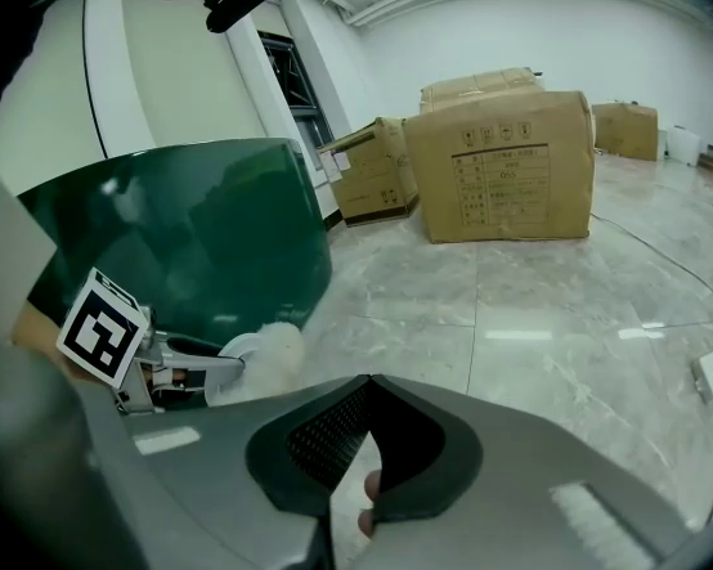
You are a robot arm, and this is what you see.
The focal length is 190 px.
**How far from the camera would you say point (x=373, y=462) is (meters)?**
0.248

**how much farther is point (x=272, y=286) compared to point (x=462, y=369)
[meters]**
0.175

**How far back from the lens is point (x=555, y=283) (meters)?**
0.345

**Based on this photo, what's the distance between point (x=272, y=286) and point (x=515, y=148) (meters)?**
0.744

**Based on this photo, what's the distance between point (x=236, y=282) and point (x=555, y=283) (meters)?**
0.742

